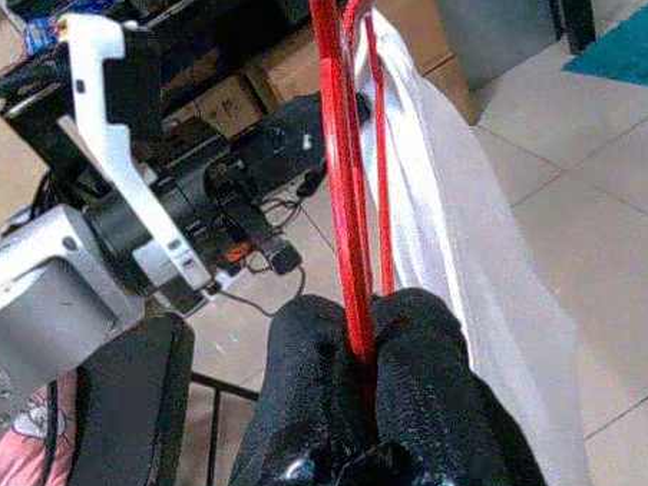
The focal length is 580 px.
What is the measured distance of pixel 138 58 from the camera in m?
0.208

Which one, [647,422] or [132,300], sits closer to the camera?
[132,300]

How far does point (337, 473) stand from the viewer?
0.198ft

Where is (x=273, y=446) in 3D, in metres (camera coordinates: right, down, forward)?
(-0.006, 0.023, 0.065)

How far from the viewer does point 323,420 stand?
0.065m

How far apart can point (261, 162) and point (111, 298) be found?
0.087 m

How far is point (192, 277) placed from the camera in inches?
9.51

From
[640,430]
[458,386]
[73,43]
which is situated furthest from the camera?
[640,430]

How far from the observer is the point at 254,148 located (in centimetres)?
25.3

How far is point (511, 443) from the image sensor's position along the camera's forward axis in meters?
0.069

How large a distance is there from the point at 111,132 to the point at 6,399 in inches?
4.72

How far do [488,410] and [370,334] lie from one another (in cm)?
1.8

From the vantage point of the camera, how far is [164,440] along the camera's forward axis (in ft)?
3.014

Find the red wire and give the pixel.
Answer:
(327, 115)

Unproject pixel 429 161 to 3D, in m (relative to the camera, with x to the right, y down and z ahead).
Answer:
(0.040, -0.030, 0.218)

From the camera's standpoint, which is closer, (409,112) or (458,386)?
(458,386)

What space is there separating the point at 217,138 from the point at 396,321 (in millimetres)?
179

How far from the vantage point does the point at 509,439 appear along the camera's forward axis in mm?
70
